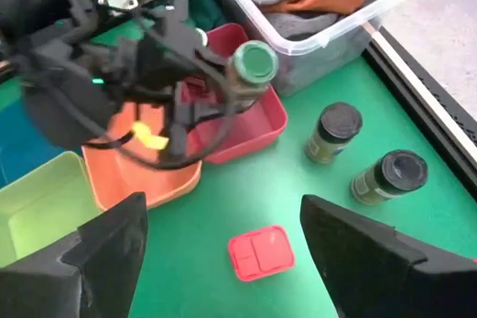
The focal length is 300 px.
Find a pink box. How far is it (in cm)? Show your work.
Position in the image: (261, 252)
Edge pixels: (232, 262), (290, 244)
Apparent span = sqrt((290 - 232)^2 + (262 - 244)^2) = 61 px
Physical span: about 6.7 cm
Distance = focal length * physical span / apparent span = 300 * 6.7 / 61 = 33.0 cm
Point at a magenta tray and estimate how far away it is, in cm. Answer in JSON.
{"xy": [254, 126], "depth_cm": 45.5}
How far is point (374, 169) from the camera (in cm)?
32.3
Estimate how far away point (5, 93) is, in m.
0.566
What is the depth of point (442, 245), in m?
0.366
